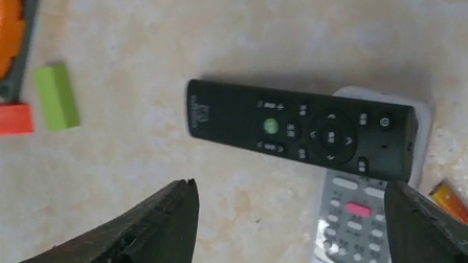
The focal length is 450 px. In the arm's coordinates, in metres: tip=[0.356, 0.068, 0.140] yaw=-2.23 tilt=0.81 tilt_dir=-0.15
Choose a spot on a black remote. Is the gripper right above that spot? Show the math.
Black remote: pixel (340, 133)
Where the gripper would land: (369, 138)
Error right in the image ≈ -0.016 m
Error up in the image ≈ 0.001 m
Image right, in the arm's axes = (cos(yaw), sin(yaw)) = (cos(-2.23), sin(-2.23)) = (-0.612, -0.790)
Image up, in the arm's axes = (-sin(yaw), cos(yaw)) = (0.790, -0.612)
Move = error right × image right + error up × image up = -0.016 × (-0.612, -0.790) + 0.001 × (0.790, -0.612) = (0.011, 0.012) m
New position = tip + move = (0.356, 0.068) + (0.011, 0.012) = (0.367, 0.080) m
Length of the move = √(0.011² + 0.012²) = 0.016 m
Lined up (within 0.02 m)? 0.016 < 0.02, so yes
